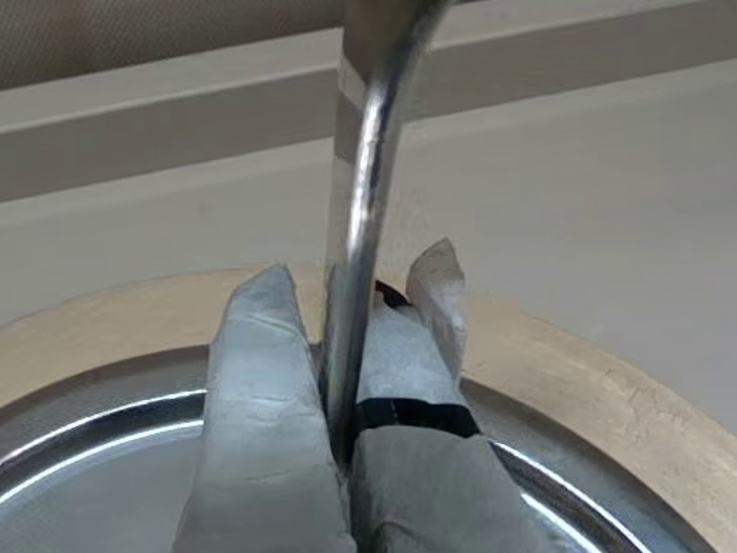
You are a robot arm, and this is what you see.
Distance from camera: which is greater, pixel (200, 95) or the lid at (17, 537)?
[1] the lid at (17, 537) [2] pixel (200, 95)
=> 2
please estimate depth for pixel (173, 465)
[1] 387 mm [2] 212 mm [3] 117 mm
=> 2
Give me the range from the camera to pixel (224, 29).
[1] 91 mm [2] 265 mm [3] 454 mm [4] 155 mm
=> 2
Distance of pixel (610, 133) from the lens?
[1] 287 mm [2] 152 mm
=> 1
What is the direct line distance between the lid at (17, 537) and pixel (262, 129)?
[1] 128 mm [2] 207 mm
=> 1
What depth would a depth sensor at the camera report for pixel (262, 129)?
[1] 402 mm [2] 619 mm [3] 260 mm
=> 3
checking depth order, pixel (650, 480) or pixel (724, 163) nearer the camera?
[1] pixel (650, 480) [2] pixel (724, 163)
=> 1
